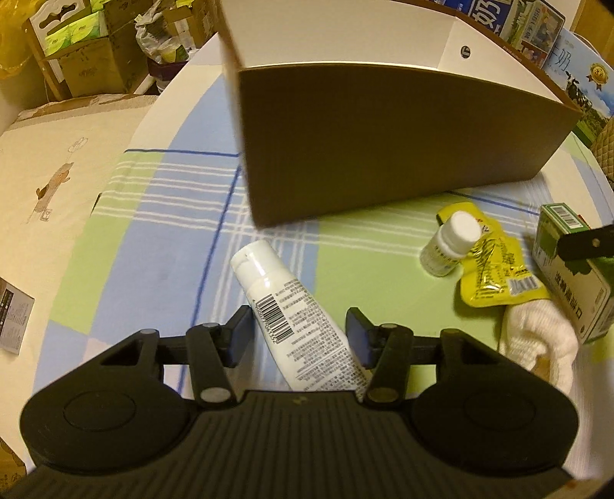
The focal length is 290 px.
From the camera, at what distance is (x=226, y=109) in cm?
26.9

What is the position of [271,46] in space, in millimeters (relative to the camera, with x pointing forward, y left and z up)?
(294, 36, 245)

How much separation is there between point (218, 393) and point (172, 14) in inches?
42.26

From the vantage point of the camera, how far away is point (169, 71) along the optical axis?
786 mm

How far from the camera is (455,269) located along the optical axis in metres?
0.20

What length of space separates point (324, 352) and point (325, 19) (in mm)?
359

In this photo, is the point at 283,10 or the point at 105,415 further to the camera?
the point at 283,10

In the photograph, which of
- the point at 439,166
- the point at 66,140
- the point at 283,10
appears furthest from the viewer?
the point at 66,140

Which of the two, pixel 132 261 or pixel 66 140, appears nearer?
pixel 132 261

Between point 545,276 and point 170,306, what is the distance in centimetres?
30.6

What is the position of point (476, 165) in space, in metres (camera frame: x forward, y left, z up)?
(0.203, -0.149, 0.066)

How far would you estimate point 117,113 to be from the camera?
0.70 metres

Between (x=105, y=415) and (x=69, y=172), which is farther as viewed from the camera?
(x=69, y=172)

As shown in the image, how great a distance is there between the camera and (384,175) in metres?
0.18

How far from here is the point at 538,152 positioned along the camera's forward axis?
0.686ft

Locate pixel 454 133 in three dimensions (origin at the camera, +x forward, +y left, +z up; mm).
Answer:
(160, -102, 72)

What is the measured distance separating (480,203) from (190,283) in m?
0.26

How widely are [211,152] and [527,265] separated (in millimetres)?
310

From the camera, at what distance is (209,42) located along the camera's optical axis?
358 mm

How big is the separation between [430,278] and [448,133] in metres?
0.10

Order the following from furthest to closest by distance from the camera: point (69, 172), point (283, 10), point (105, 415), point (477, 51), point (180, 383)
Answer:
point (69, 172) > point (477, 51) > point (283, 10) > point (180, 383) > point (105, 415)

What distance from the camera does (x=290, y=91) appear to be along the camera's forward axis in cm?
11.1

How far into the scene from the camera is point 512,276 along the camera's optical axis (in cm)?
17.0
